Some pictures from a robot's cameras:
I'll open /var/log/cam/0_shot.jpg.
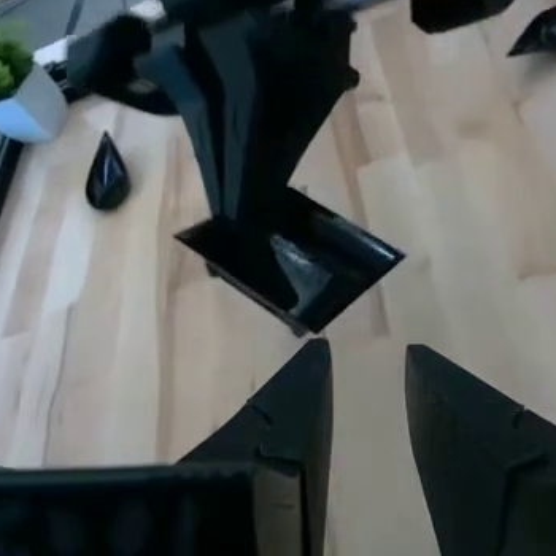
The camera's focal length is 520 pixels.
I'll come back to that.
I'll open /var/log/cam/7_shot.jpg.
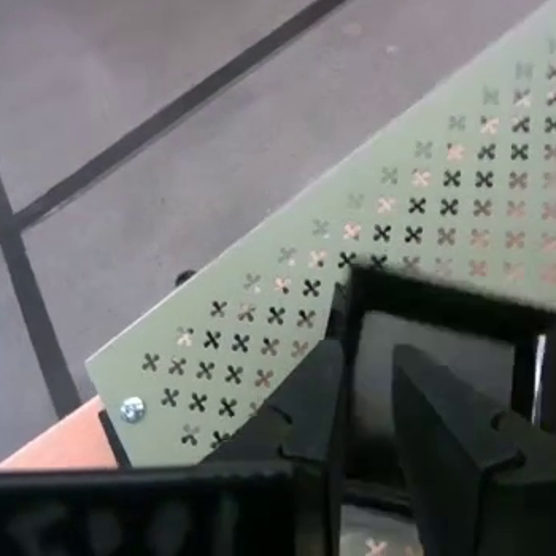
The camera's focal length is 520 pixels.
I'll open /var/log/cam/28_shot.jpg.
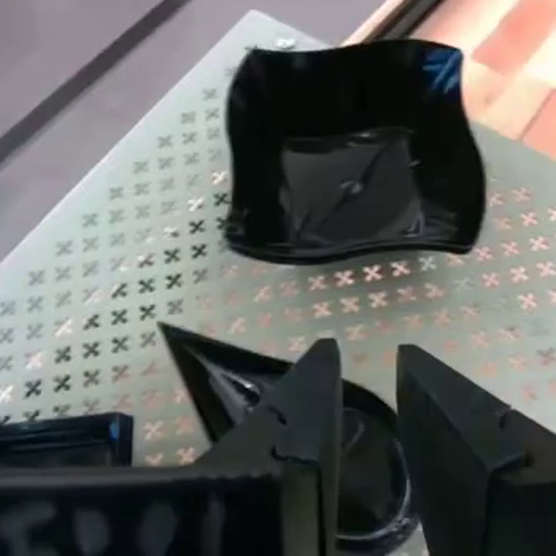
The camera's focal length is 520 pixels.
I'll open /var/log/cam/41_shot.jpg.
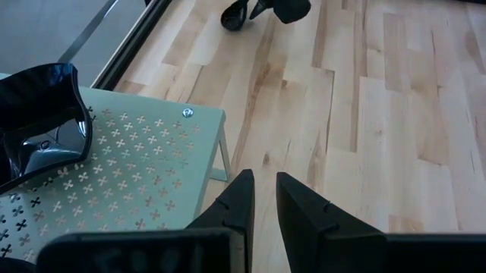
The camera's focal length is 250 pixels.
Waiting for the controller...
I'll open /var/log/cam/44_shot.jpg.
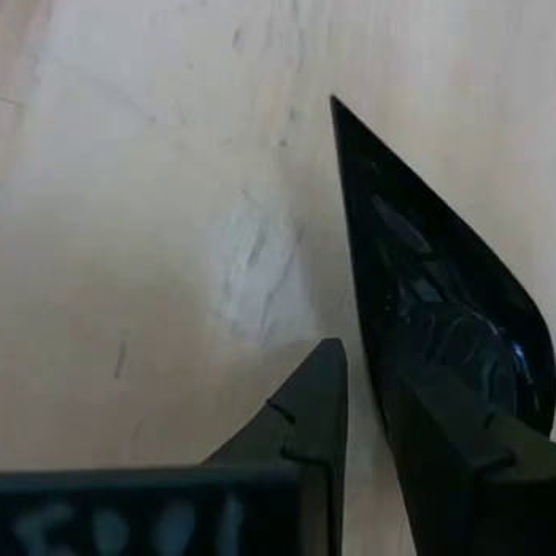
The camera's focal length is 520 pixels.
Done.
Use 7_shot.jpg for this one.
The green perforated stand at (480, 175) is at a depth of 18 centimeters.
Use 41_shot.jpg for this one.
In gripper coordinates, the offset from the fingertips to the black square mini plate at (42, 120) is 17 centimeters to the left, 0 centimeters up and 9 centimeters forward.
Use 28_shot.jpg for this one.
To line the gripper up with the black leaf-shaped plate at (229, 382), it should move 4 centimeters to the left and 4 centimeters down.
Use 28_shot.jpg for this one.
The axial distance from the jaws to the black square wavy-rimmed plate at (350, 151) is 13 centimeters.
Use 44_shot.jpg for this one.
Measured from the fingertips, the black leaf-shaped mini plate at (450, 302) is 2 centimeters away.
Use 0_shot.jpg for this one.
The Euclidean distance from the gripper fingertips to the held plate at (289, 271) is 9 centimeters.
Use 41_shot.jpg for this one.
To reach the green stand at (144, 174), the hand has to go left.
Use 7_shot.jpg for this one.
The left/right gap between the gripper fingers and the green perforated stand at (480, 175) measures 4 centimeters to the right.
